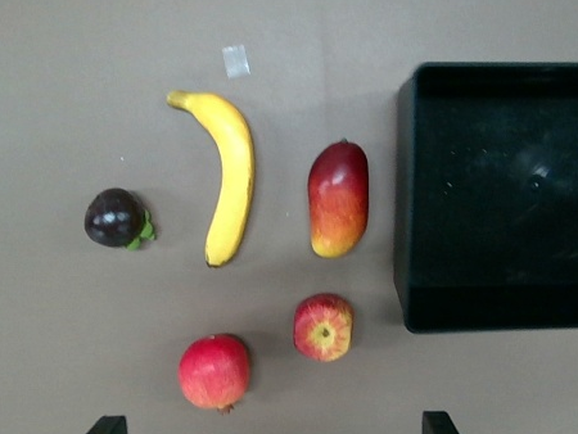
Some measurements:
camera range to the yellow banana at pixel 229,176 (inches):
20.3
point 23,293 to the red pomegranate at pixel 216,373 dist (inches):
10.0
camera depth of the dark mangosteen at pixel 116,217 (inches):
19.8
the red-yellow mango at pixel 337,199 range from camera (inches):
19.4
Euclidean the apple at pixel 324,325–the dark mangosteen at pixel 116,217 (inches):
9.4
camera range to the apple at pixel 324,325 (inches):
20.3
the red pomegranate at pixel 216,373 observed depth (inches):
20.2
